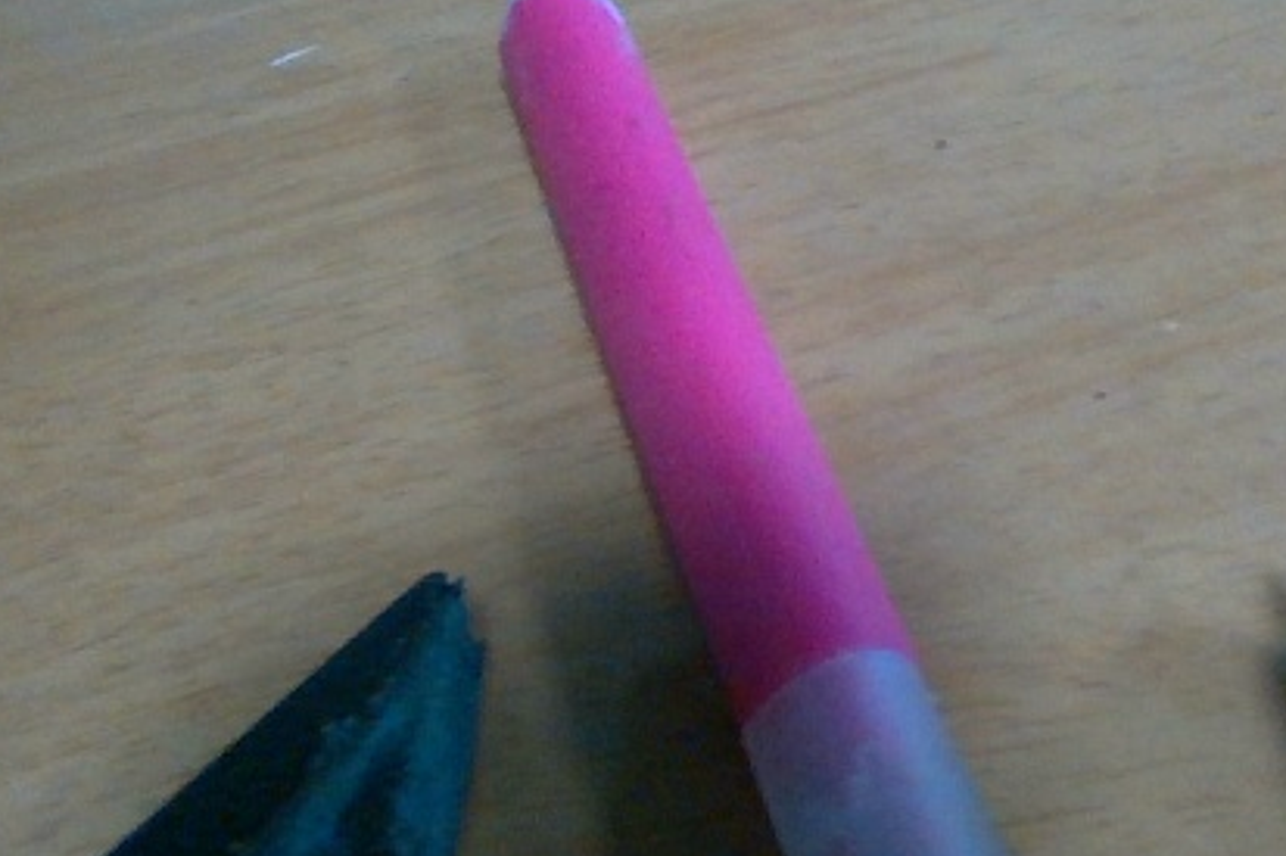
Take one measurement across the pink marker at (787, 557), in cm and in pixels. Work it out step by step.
Actual span ≈ 1.4 cm
Edges: (695, 599), (857, 526)
Apparent span = √((857 − 695)² + (599 − 526)²) = 178 px
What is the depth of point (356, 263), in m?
0.136
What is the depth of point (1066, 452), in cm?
11.7
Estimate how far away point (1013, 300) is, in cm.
12.8
